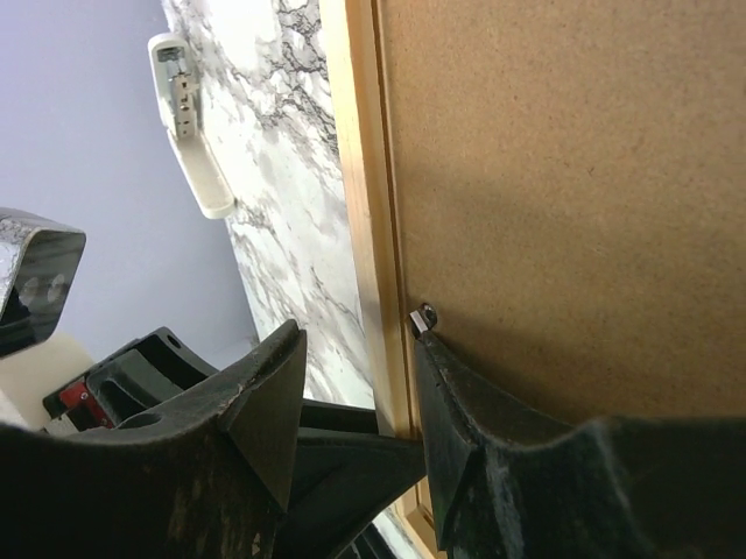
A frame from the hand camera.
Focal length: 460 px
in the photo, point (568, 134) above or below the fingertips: above
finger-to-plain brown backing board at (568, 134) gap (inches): 4
